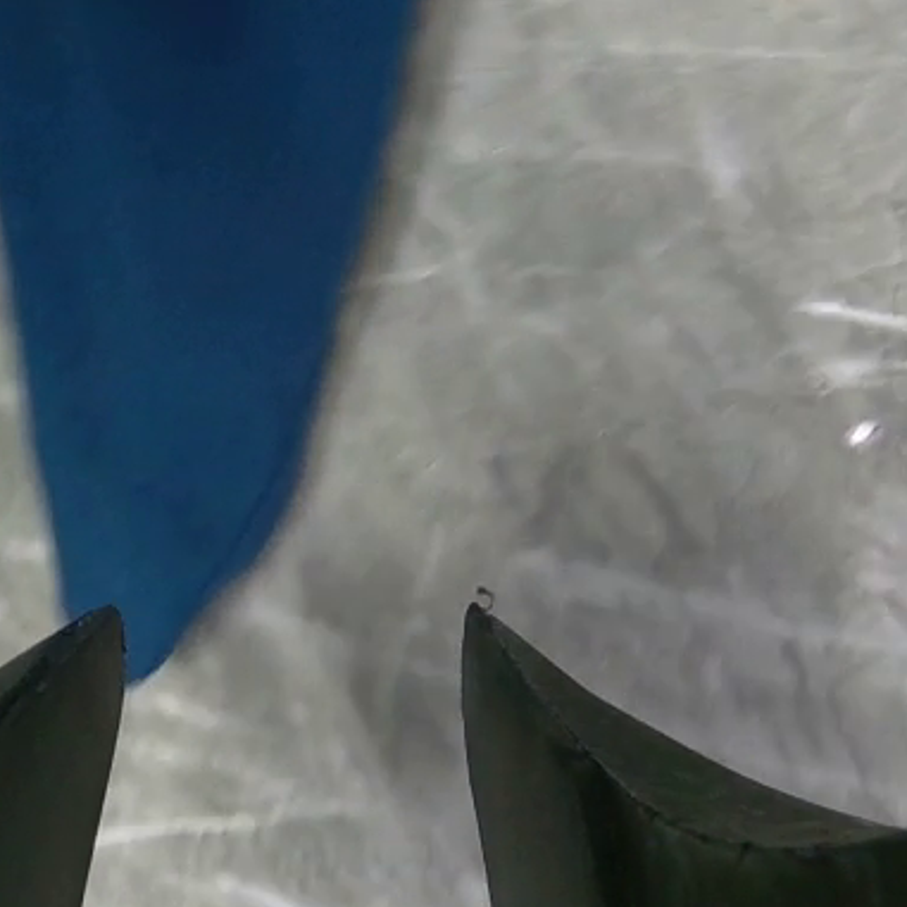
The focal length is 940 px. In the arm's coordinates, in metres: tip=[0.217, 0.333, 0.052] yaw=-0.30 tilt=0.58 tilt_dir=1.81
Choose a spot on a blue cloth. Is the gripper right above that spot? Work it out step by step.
Blue cloth: pixel (184, 103)
Spot straight below the gripper: (358, 540)
Gap right in the image ≈ -0.032 m
Gap up in the image ≈ 0.079 m
Image right, in the arm's axes = (cos(yaw), sin(yaw)) = (cos(-0.30), sin(-0.30)) = (0.955, -0.296)
Image up, in the arm's axes = (-sin(yaw), cos(yaw)) = (0.296, 0.955)
Move = gap right * image right + gap up * image up = -0.032 * (0.955, -0.296) + 0.079 * (0.296, 0.955) = (-0.007, 0.085) m
New position = tip + move = (0.217, 0.333) + (-0.007, 0.085) = (0.210, 0.418) m
Length of the move = sqrt((-0.007)^2 + 0.085^2) = 0.085 m
Lined up (within 0.02 m)? 0.085 >= 0.02, so no
